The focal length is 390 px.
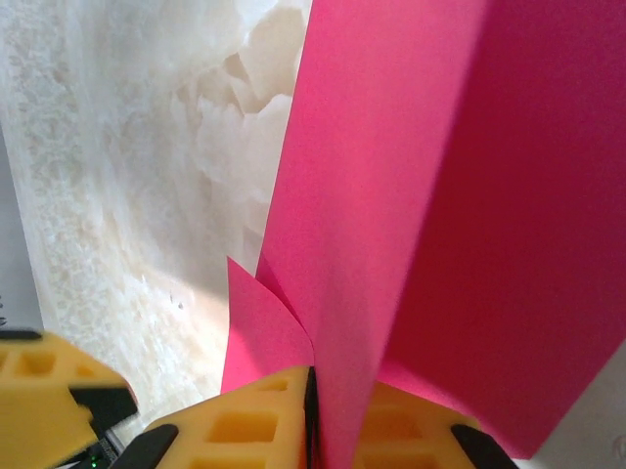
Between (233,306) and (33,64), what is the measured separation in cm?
29.9

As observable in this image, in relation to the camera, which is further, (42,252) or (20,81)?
(42,252)

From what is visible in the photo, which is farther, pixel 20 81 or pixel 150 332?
pixel 20 81

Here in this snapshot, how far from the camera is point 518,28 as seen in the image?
6.4 centimetres

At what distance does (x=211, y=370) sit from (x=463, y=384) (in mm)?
134

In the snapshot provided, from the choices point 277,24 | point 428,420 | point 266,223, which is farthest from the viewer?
point 266,223

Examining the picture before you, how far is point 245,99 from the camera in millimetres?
127

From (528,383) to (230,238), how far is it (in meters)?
0.110

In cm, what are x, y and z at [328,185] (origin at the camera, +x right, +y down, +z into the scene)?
(0.4, -1.5, 10.5)

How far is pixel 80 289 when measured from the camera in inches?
13.39

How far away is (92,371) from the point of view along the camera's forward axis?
120 mm

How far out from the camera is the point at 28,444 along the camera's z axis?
117 millimetres

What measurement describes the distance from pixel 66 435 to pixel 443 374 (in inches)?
4.60

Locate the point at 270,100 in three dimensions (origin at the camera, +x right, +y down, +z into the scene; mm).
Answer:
(-13, -43, 119)

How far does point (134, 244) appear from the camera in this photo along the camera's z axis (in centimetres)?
22.5

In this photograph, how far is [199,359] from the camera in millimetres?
193

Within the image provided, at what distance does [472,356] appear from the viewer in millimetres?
82

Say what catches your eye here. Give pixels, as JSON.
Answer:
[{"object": "paper", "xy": [430, 195]}]
